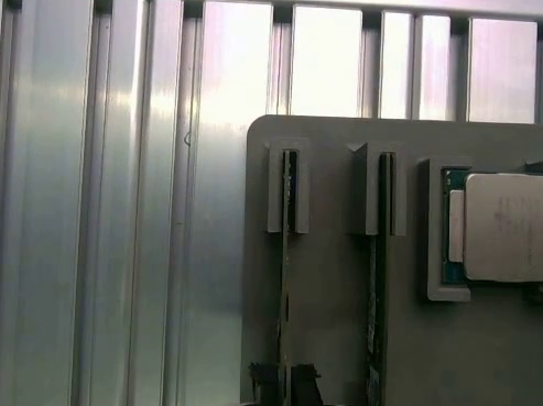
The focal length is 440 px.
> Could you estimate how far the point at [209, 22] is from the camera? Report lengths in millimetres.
about 193 millimetres
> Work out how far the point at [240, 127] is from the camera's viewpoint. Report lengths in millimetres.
about 189 millimetres
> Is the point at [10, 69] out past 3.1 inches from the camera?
yes
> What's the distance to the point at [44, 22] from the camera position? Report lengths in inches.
about 7.5 inches
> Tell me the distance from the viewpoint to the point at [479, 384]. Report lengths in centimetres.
about 18.1 centimetres
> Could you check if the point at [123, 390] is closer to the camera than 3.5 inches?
no
